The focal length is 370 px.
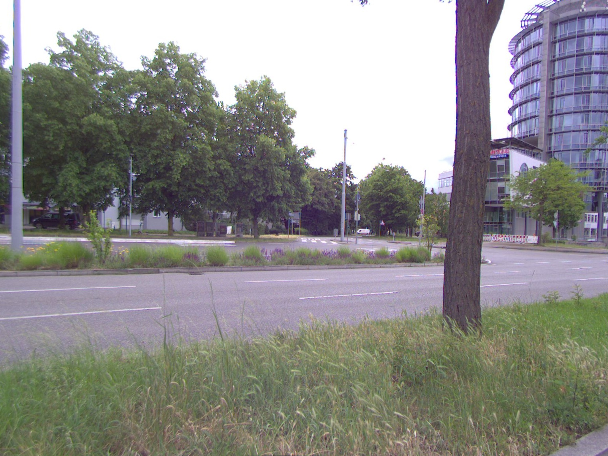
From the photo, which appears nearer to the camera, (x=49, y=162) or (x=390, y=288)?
(x=390, y=288)

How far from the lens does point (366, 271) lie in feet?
48.0

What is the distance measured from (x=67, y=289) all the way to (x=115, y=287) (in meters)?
1.00

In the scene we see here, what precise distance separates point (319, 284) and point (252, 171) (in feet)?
73.4

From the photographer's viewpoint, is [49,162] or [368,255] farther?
[49,162]

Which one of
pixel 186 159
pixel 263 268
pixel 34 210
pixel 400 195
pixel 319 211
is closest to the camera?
pixel 263 268

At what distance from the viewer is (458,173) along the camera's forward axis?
444 cm

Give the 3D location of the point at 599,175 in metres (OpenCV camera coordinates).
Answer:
(57.08, -9.73, 74.78)

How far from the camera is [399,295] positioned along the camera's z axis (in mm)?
9117

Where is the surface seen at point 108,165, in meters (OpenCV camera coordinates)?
(-14.12, -4.32, 26.48)

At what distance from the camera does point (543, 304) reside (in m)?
7.14

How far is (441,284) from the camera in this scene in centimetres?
456

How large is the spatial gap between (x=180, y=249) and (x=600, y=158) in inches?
3459

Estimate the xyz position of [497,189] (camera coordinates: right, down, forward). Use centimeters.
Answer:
(3660, -709, 7241)

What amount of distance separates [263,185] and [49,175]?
1634 cm

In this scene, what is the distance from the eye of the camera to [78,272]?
1145 cm

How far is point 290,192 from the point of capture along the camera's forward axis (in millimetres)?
35128

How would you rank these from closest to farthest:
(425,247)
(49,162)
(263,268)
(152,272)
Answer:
(152,272)
(263,268)
(425,247)
(49,162)

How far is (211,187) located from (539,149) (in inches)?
2874

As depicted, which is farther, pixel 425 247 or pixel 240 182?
pixel 240 182

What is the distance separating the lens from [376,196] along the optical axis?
6118cm

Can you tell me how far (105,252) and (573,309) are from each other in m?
13.5

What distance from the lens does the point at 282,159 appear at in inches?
1330
